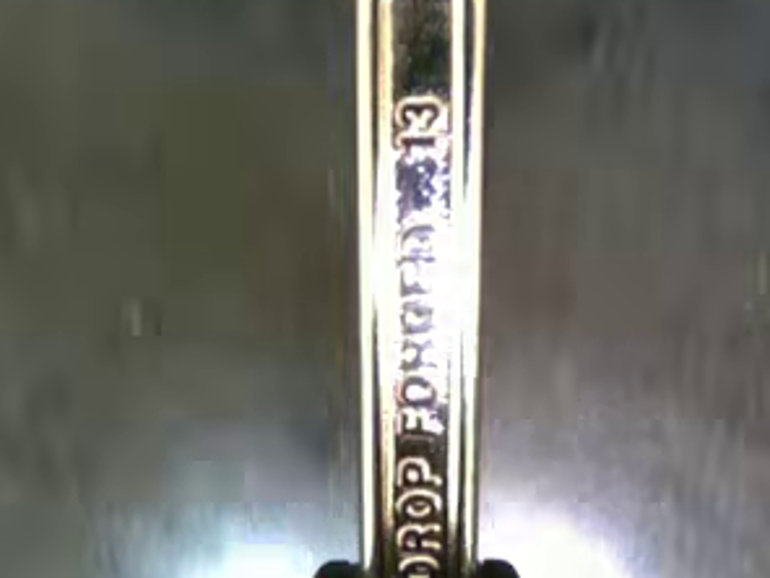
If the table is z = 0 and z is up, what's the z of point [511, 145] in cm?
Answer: about 0.0 centimetres
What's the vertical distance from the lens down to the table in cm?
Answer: about 26.7 centimetres
